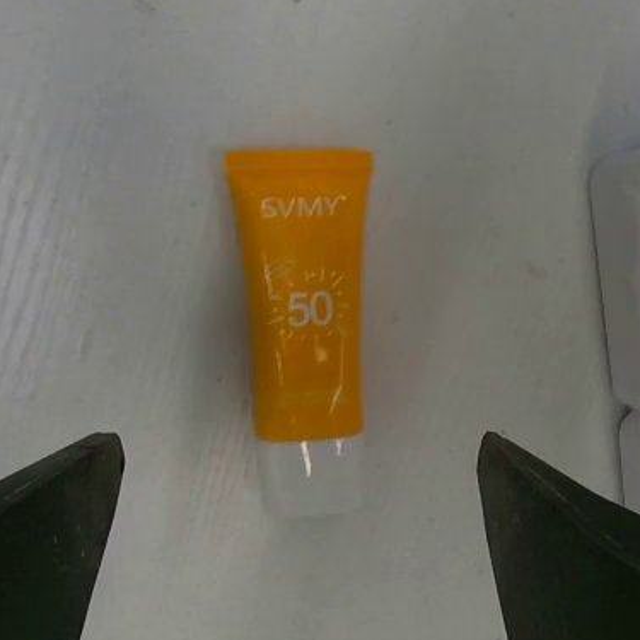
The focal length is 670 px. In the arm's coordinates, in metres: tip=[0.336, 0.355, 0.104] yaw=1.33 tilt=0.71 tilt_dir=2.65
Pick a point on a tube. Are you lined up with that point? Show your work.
Tube: at (301, 198)
Going straight down, the gripper lands at: (265, 388)
Gap right in the image ≈ 0.012 m
Gap up in the image ≈ 0.057 m
Image right, in the arm's axes = (cos(yaw), sin(yaw)) = (cos(1.33), sin(1.33)) = (0.238, 0.971)
Image up, in the arm's axes = (-sin(yaw), cos(yaw)) = (-0.971, 0.238)
Move = gap right × image right + gap up × image up = 0.012 × (0.238, 0.971) + 0.057 × (-0.971, 0.238) = (-0.052, 0.025) m
Goal = tip + move = (0.336, 0.355) + (-0.052, 0.025) = (0.284, 0.380) m
Length of the move = √((-0.052)² + 0.025²) = 0.058 m
Lined up (within 0.02 m)? 0.058 ≥ 0.02, so no
